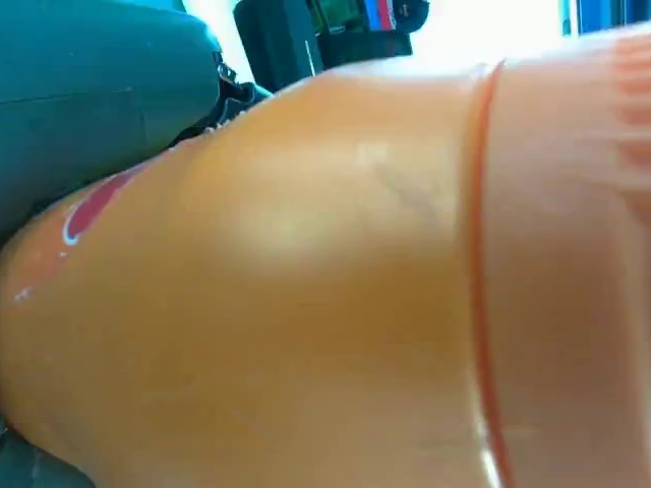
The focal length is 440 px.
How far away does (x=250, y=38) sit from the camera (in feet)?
2.660

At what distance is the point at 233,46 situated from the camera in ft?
2.402

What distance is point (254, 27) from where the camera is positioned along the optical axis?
81.2 cm

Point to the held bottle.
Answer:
(314,306)

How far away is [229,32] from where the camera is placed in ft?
2.382
